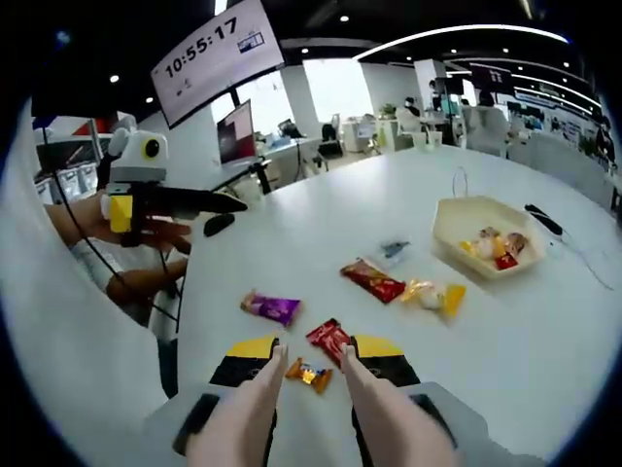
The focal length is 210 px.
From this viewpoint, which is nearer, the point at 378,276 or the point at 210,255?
the point at 378,276

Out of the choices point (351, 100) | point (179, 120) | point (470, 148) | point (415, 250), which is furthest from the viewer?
point (351, 100)

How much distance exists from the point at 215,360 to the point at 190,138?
4276 mm

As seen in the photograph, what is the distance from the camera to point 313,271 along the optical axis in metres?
0.300

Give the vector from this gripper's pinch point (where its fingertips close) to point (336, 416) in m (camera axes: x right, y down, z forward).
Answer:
(0.007, 0.097, 0.002)

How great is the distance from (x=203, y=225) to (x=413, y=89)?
22.066 ft

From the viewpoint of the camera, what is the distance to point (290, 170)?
2670 mm

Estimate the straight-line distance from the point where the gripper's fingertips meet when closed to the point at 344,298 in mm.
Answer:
122

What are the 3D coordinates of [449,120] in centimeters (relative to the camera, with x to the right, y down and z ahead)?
(248.0, -224.1, 270.6)

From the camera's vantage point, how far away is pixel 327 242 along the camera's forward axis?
353mm

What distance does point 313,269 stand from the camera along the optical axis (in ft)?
0.995

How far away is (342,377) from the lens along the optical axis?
162mm

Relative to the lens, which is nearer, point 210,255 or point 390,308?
point 390,308

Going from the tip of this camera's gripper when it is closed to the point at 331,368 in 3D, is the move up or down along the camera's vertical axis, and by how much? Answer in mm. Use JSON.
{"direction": "down", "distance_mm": 68}

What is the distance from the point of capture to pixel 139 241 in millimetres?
211

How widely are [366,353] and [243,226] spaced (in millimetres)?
476

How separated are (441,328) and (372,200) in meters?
0.332

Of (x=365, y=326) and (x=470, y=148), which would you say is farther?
(x=470, y=148)

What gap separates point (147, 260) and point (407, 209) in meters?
0.826

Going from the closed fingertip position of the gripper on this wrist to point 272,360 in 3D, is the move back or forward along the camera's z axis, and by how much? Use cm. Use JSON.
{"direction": "back", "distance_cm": 4.9}

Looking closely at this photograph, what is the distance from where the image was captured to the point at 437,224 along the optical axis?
0.287m

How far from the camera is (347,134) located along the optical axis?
13.929ft

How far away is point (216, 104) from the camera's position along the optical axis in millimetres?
3246

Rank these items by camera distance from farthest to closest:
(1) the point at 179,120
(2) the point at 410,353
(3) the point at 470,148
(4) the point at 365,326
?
(3) the point at 470,148, (1) the point at 179,120, (4) the point at 365,326, (2) the point at 410,353

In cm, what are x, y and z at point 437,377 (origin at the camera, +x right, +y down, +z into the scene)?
(11.2, 12.4, 13.3)

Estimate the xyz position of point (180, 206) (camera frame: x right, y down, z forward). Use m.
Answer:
(-0.171, -0.044, 0.218)

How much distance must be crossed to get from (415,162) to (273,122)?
174.68 inches
